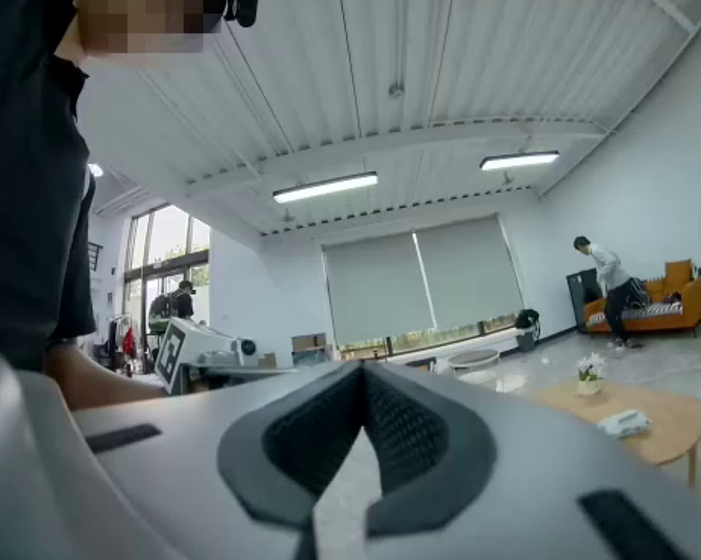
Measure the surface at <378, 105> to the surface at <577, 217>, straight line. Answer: ~13 ft
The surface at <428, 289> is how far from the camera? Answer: Approximately 13 ft.
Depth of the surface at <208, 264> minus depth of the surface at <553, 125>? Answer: The gap is 9 ft.
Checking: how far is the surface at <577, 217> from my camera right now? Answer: That's 9 ft.
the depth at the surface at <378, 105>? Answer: That's 5 ft.
